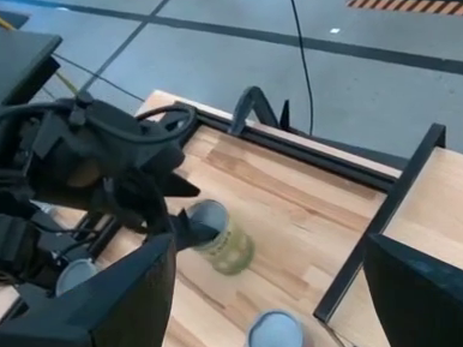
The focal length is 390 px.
Placing a thin print of this photo face down on a lightbox and looking down through the paper, which side would the dark thin bar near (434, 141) appear on: left or right? left
Hit the dark thin bar from its right side, as seen in the image: would it move toward the picture's middle? yes
